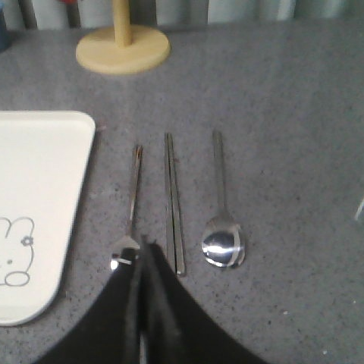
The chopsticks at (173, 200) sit 0.25 m from the gripper's fingertips.
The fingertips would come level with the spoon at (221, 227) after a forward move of 0.20 m.
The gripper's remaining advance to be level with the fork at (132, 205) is 0.23 m.
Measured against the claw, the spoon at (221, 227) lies right.
